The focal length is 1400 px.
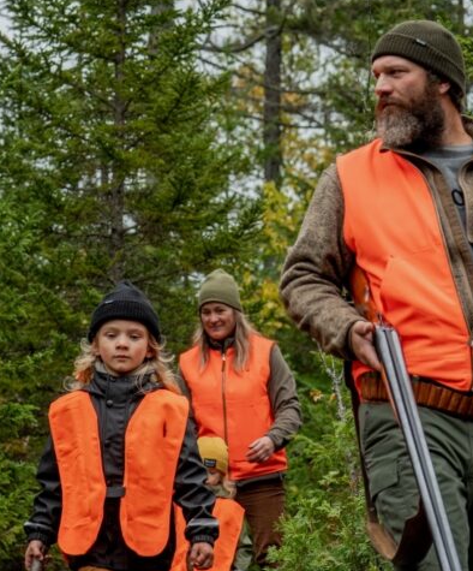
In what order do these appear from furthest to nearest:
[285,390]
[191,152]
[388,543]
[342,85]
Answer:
[342,85] > [191,152] > [285,390] > [388,543]

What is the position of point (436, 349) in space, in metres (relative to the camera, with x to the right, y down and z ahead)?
(0.66, 0.21, 4.55)

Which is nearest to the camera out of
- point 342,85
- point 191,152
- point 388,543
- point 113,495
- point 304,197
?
point 388,543

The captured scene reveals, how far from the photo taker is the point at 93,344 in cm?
646

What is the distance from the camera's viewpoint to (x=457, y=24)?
19.7 metres

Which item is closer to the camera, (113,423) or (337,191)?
(337,191)

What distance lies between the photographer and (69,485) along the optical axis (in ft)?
19.4

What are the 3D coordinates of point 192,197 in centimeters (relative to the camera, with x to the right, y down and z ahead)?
(-40, -81, 1291)

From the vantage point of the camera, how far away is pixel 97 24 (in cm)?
1317

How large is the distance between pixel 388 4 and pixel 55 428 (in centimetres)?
1671

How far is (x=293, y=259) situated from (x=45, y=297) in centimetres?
733

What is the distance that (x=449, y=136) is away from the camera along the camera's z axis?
16.7 ft

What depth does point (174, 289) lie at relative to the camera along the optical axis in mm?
13823

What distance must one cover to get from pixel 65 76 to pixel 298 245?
8.45 meters

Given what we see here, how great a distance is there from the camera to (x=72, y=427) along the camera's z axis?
5950 mm

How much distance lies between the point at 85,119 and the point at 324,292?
28.2 feet

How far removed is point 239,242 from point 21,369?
3.03m

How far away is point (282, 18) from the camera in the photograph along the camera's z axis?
22421 mm

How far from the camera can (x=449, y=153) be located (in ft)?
16.5

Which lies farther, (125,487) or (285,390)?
(285,390)

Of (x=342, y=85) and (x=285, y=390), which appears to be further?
(x=342, y=85)

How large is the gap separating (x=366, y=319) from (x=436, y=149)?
0.70m

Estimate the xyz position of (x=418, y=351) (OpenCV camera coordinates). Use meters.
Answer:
(0.60, 0.22, 4.56)
